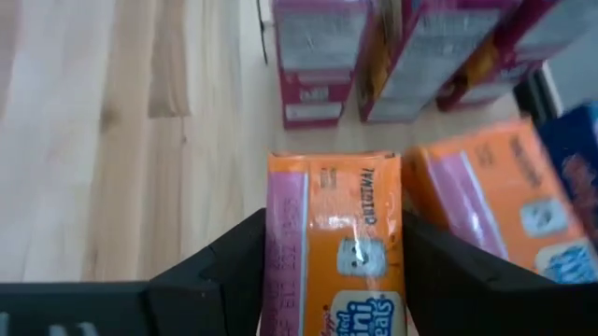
Determine whether the spot at pixel (x=334, y=121) or the spot at pixel (x=108, y=33) is closer to the camera.

the spot at pixel (x=334, y=121)

Checking: how far is the spot at pixel (x=262, y=61) from my camera right now? No need to be exact. Spell it out.

thirty centimetres

Distance, the spot at pixel (x=334, y=121) to the spot at pixel (x=234, y=296)? No need to be exact. Spell it out.

seventeen centimetres

Find the depth of the spot at pixel (x=363, y=299). No need to be exact. Spell it out.

eight centimetres

Please identify which of the spot at pixel (x=27, y=192) and the spot at pixel (x=234, y=296) is nearest the camera.

the spot at pixel (x=234, y=296)

camera to the spot at pixel (x=158, y=69) distance pls
No need to be exact. Spell it out.

twenty-nine centimetres

